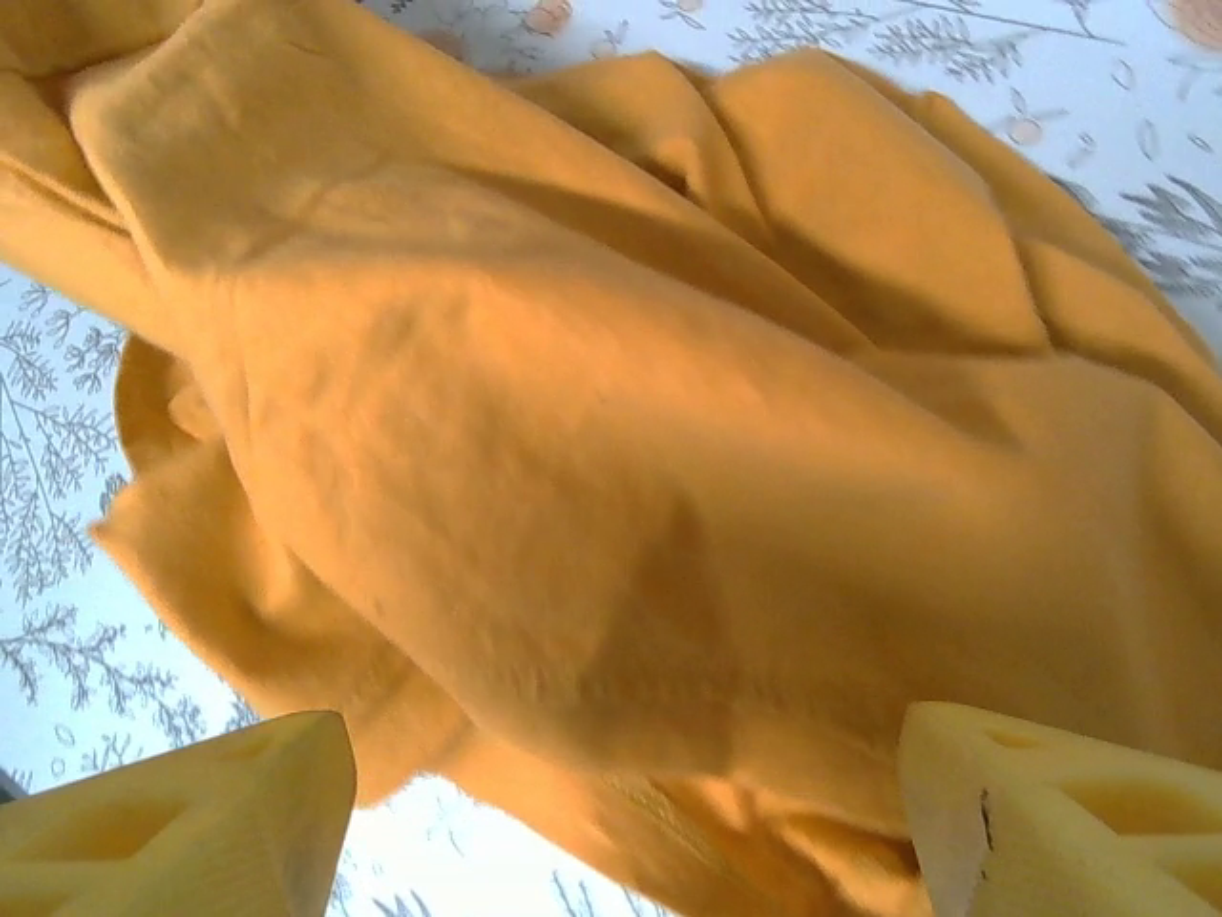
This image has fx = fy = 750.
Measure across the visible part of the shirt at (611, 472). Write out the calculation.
Physical size: about 24.3 cm
Edges: (611, 58), (611, 877)
Apparent size = 877 - 58 = 819 px
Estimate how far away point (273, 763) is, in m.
0.076
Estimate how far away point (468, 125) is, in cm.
17.8
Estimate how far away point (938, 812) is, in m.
0.084
